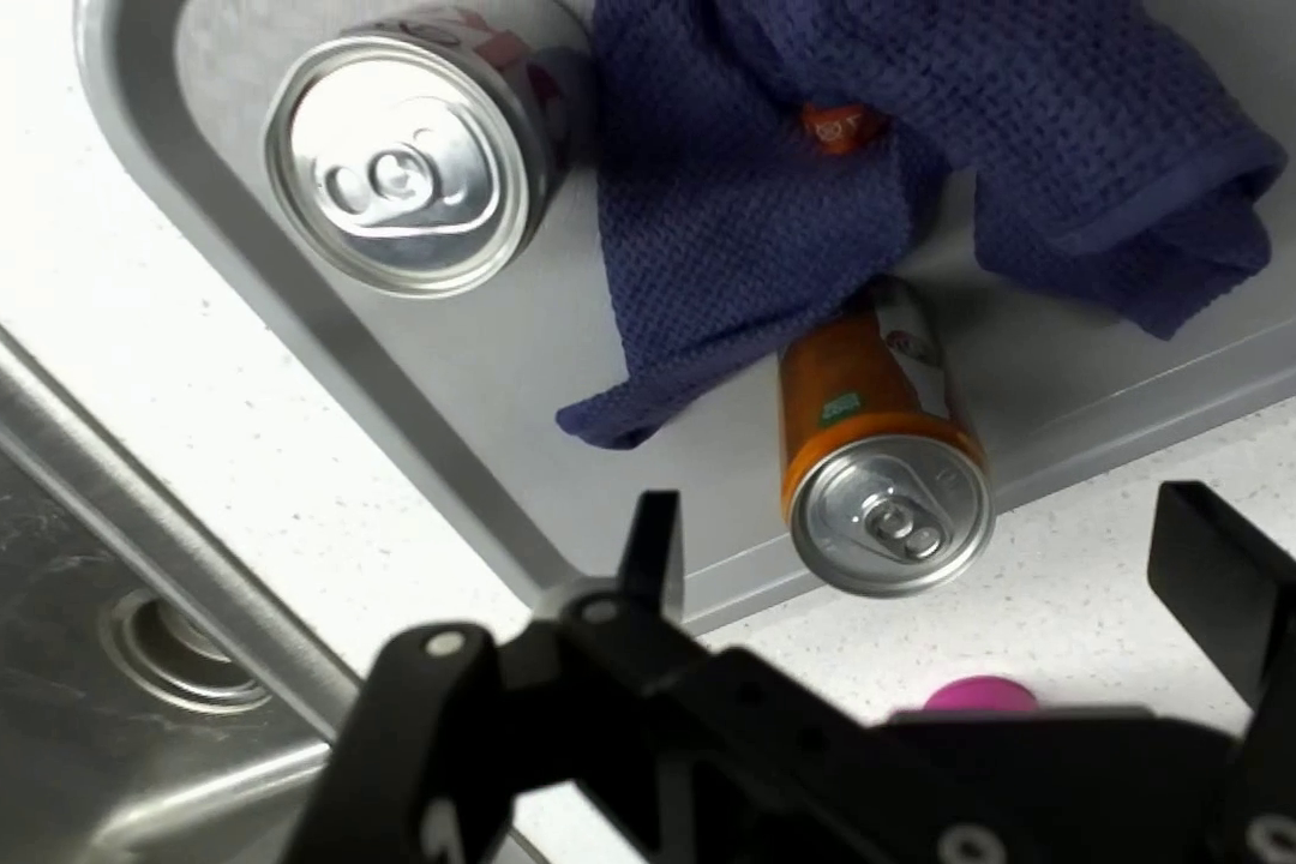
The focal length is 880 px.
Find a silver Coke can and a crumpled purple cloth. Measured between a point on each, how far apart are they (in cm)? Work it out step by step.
Silver Coke can: pixel (397, 169), depth ~ 18.1 cm
Crumpled purple cloth: pixel (745, 216), depth ~ 28.7 cm
Difference across the image ~ 7.3 cm
Depth difference = 28.7 - 18.1 = 10.6 cm
Straight-line distance = sqrt(difference across the image**2 + depth difference**2) = sqrt(7.3**2 + 10.6**2) = 12.9 cm
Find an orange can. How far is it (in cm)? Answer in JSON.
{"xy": [867, 384], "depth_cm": 23.5}
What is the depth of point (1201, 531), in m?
0.141
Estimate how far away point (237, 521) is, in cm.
36.6
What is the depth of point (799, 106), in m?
0.251
